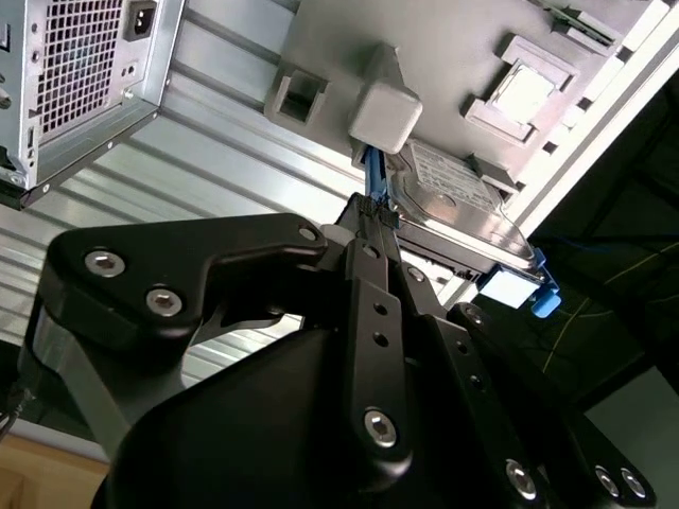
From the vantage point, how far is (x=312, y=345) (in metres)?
0.086

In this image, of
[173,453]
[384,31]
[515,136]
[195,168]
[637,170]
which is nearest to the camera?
[173,453]

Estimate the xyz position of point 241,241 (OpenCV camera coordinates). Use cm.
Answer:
(-2.2, -0.3, 9.7)

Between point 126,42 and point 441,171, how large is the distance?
225 mm

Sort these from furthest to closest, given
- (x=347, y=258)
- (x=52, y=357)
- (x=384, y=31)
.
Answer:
(x=384, y=31) → (x=347, y=258) → (x=52, y=357)

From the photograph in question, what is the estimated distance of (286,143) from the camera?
35.7cm

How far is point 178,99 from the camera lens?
34.0 cm

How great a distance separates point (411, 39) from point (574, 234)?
1.182 meters

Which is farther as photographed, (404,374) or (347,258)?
(347,258)

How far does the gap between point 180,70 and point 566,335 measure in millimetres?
1564

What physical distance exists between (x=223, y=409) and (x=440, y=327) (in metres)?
0.055

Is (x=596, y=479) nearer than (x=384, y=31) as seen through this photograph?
Yes

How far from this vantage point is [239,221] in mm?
103

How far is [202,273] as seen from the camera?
82 mm

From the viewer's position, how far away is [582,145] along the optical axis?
343 millimetres

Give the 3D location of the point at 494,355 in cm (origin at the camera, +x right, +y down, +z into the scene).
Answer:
(4.0, 2.7, 10.7)

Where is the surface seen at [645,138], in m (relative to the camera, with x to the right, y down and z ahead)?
(0.814, -0.302, 1.097)

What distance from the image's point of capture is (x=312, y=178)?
374 millimetres

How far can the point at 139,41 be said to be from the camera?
0.286 m

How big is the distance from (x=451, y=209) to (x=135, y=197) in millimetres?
299

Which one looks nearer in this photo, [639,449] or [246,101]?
[246,101]

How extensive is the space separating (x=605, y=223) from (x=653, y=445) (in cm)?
80.2

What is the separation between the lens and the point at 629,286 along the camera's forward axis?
136.5cm
